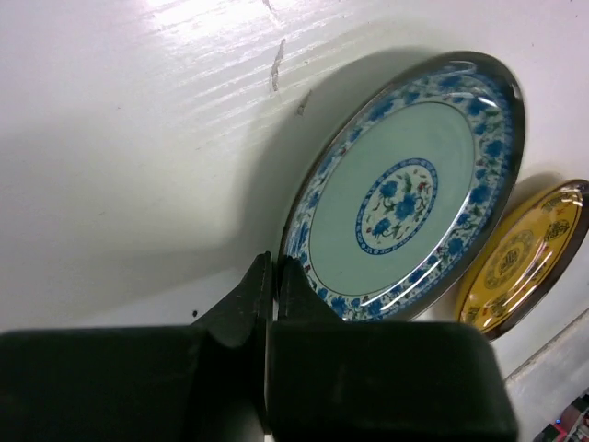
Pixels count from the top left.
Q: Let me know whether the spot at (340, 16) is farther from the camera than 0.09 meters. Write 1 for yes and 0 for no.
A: 1
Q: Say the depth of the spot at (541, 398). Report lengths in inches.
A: 24.7 inches from the camera.
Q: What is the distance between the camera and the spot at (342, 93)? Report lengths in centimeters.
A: Depth: 13.3 centimeters.
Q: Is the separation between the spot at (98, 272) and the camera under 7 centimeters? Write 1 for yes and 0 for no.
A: 0
